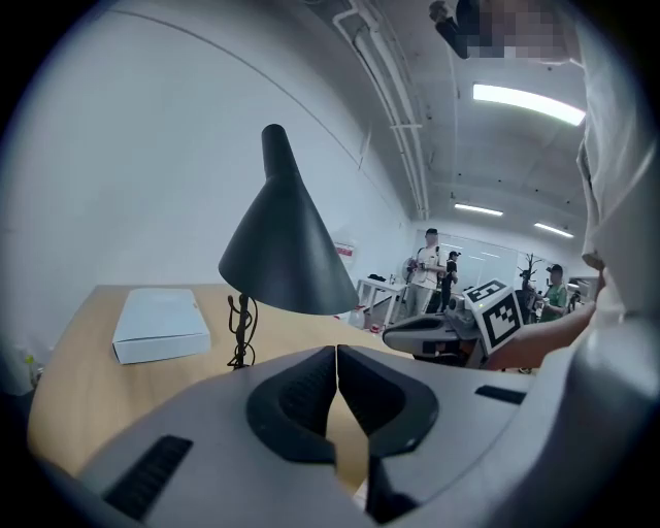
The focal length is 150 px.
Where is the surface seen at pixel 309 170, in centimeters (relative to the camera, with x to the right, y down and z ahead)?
(-18.5, -78.9, 115.3)

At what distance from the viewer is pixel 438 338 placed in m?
0.164

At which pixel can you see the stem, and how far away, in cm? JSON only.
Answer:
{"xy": [240, 333], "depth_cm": 23.7}

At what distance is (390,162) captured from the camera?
2.448 m

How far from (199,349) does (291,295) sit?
0.419 meters

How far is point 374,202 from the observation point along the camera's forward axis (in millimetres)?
2270

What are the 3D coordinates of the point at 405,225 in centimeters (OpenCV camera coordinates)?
(213.9, -120.6, 421.7)

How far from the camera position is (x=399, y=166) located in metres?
2.877

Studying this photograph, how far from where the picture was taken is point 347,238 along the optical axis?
1507 mm

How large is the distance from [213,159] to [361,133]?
69.58 inches

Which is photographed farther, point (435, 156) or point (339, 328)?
point (435, 156)

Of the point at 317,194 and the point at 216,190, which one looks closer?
the point at 216,190

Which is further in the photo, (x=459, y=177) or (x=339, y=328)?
(x=459, y=177)

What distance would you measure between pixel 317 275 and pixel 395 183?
350.8cm

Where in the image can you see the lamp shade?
(284, 249)

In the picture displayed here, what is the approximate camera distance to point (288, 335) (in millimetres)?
517

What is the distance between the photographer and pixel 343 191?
158.3 centimetres

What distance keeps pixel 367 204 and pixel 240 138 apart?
5.774 feet

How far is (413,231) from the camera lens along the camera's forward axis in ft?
15.281
